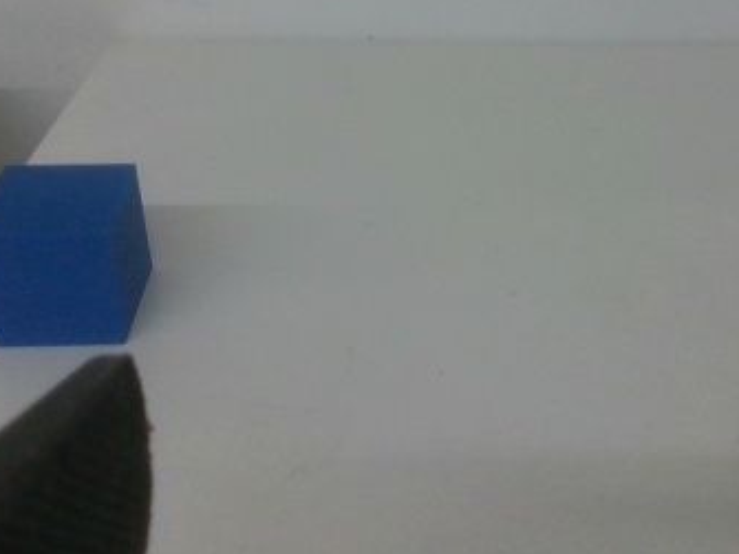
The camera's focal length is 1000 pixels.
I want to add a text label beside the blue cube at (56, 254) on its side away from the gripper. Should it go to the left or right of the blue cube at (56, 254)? left
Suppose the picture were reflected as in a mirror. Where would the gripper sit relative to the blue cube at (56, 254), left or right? left
